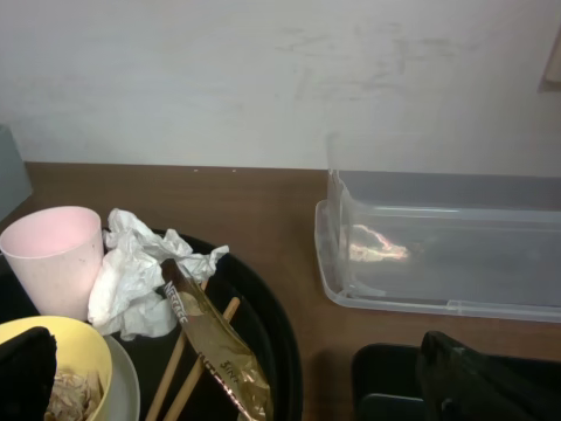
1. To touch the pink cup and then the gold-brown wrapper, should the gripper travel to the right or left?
right
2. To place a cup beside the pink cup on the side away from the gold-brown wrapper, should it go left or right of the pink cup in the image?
left
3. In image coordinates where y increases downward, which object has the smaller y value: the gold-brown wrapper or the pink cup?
the pink cup
